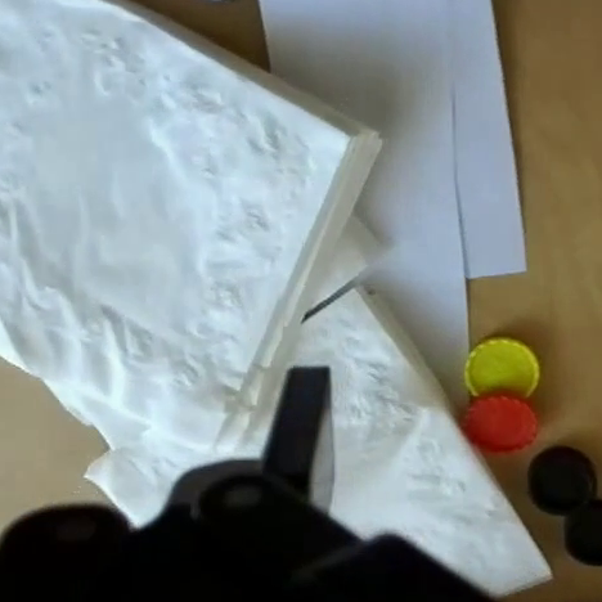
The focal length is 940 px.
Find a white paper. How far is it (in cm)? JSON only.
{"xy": [489, 189], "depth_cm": 38.2}
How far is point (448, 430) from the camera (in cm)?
40.9
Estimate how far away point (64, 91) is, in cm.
37.5
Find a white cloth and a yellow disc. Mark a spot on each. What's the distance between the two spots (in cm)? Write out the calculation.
White cloth: at (134, 180), depth ≈ 37.8 cm
Yellow disc: at (501, 367), depth ≈ 40.6 cm
Gap in the image plane ≈ 16.8 cm
Depth gap = 40.6 - 37.8 = 2.8 cm
Total distance = sqrt(gap in the image plane^2 + depth gap^2) = sqrt(16.8^2 + 2.8^2) = 17.0 cm
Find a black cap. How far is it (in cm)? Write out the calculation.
Pixel: (564, 470)
Edge pixels: (562, 446), (562, 515)
Size in pixels = 515 - 446 = 69 px
Real size ≈ 3.2 cm
Distance from the camera = focal length * real size / size in pixels = 940 * 3.2 / 69 = 43.6 cm
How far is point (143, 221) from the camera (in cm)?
38.1
